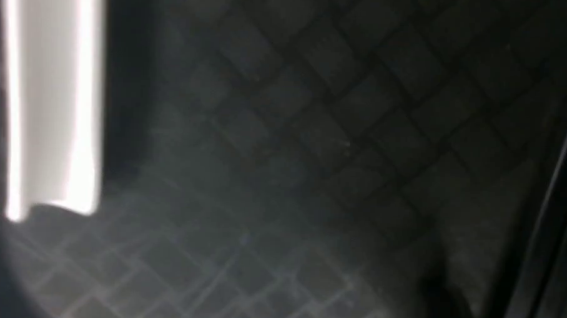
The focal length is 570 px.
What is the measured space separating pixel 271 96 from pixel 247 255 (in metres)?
0.034

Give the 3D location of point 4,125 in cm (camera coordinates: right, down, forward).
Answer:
(-5.6, -0.7, 11.7)

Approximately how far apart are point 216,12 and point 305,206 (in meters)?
0.041

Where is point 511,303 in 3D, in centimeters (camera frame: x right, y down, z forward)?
(4.9, 3.1, 11.9)

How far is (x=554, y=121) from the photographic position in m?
0.107

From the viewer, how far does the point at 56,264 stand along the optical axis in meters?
0.126

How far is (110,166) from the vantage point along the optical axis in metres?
0.117

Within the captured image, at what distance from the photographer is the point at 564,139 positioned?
0.107 m

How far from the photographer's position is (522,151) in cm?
10.9

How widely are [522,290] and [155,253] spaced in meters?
0.078

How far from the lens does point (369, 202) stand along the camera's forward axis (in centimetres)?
11.5

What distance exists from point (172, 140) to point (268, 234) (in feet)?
0.090

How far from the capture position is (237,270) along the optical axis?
12.0 centimetres

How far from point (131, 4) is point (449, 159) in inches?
2.62

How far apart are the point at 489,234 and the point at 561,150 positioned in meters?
0.021

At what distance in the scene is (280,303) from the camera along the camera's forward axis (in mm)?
122

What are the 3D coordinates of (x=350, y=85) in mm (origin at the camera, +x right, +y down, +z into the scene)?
(13, -14, 108)

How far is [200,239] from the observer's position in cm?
11.9
